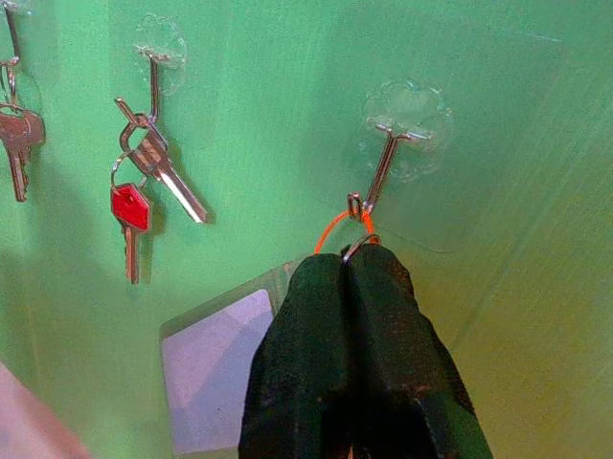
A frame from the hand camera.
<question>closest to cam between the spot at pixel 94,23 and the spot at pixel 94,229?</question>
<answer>The spot at pixel 94,23 is closer to the camera.</answer>
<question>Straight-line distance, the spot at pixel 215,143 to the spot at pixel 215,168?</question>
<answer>My estimate is 0.009 meters.</answer>
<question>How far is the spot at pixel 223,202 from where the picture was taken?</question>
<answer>Maybe 0.142 meters.</answer>
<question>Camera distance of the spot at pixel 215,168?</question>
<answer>About 0.139 meters.</answer>
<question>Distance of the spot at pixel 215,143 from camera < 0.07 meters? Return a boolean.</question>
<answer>false</answer>
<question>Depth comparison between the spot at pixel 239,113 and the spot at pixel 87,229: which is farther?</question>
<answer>the spot at pixel 87,229</answer>
